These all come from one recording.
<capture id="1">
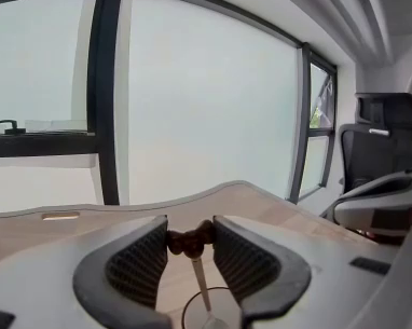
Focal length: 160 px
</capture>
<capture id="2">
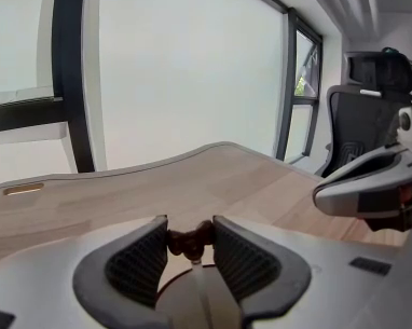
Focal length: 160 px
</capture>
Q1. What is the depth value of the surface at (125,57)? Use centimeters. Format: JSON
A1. {"value_cm": 60.5}

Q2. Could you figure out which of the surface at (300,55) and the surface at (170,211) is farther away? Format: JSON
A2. {"value": "surface at (300,55)"}

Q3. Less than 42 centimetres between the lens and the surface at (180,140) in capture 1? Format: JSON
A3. {"value": false}

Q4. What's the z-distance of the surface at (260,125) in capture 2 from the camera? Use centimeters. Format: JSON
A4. {"value_cm": 141.9}

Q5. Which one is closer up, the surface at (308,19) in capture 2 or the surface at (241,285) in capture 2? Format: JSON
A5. {"value": "surface at (241,285) in capture 2"}

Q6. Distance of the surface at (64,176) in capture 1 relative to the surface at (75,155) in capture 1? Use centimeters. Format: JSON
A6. {"value_cm": 13.3}

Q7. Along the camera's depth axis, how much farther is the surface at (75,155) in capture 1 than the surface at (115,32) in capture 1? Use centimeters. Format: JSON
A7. {"value_cm": 12.7}

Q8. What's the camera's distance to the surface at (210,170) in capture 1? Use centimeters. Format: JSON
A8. {"value_cm": 111.6}

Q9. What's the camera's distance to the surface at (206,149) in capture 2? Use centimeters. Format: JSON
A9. {"value_cm": 57.1}

